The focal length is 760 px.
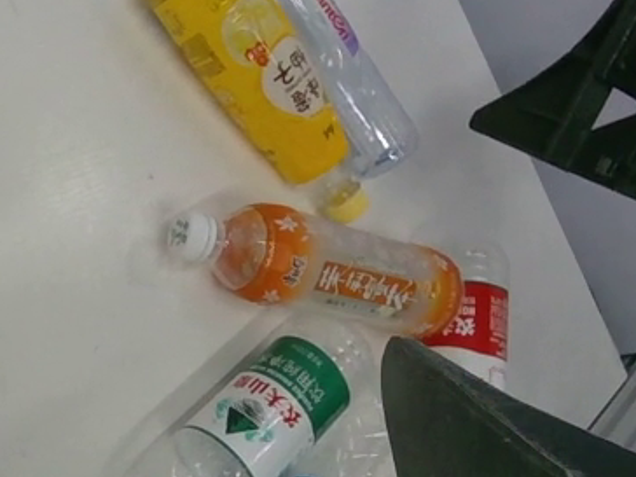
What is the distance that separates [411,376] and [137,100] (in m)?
0.392

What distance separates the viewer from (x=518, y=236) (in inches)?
28.31

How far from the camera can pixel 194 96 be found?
1.681 feet

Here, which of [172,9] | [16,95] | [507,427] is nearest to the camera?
[507,427]

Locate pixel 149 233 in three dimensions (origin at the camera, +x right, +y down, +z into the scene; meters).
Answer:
(-0.106, -0.003, 0.467)

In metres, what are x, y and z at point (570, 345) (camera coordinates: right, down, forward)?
(0.229, 0.099, 0.740)

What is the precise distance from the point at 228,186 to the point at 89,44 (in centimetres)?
12.9

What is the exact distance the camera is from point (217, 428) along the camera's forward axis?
1.353ft

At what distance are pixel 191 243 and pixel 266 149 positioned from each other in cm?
11.1

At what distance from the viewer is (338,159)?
0.525m

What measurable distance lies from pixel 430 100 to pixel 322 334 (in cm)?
28.2

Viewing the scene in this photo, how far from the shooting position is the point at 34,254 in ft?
1.360

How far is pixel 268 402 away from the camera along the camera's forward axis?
1.411ft

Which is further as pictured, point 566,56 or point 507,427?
point 566,56

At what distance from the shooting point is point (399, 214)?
0.622 meters

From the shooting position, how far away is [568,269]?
2.500ft

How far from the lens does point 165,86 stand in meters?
0.498

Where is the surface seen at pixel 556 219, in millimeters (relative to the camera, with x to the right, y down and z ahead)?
(223, -18, 766)

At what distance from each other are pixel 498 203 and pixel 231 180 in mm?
290

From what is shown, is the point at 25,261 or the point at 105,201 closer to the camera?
the point at 25,261

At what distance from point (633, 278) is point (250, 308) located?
0.476 metres

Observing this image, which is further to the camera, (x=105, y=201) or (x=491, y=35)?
(x=491, y=35)

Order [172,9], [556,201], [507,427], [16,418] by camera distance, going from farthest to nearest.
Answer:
[556,201], [172,9], [16,418], [507,427]
